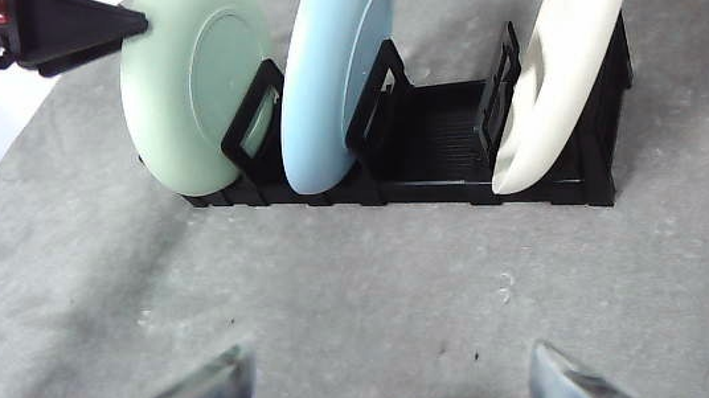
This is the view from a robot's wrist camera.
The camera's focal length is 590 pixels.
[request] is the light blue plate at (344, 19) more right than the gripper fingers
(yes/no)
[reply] no
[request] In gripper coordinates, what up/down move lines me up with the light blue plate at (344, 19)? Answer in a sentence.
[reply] The gripper's vertical error to the light blue plate at (344, 19), expressed in its own frame, is 6.7 cm up.
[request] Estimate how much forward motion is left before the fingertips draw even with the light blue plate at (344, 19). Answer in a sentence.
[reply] Along the tool axis, the light blue plate at (344, 19) sits beyond the tool tip by 27.1 cm.
